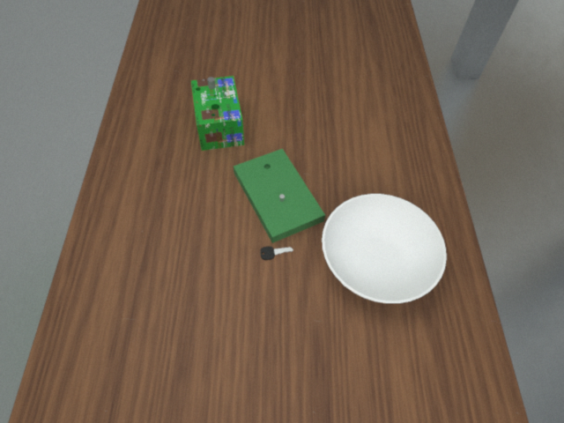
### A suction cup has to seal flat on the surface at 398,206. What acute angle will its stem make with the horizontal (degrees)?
25

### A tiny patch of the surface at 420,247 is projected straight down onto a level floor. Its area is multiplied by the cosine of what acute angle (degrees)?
45

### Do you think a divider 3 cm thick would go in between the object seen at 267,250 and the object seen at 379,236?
Yes.

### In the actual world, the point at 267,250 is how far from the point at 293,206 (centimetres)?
8

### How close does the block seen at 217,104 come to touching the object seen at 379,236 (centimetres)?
20

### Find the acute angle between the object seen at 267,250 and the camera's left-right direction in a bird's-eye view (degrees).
9

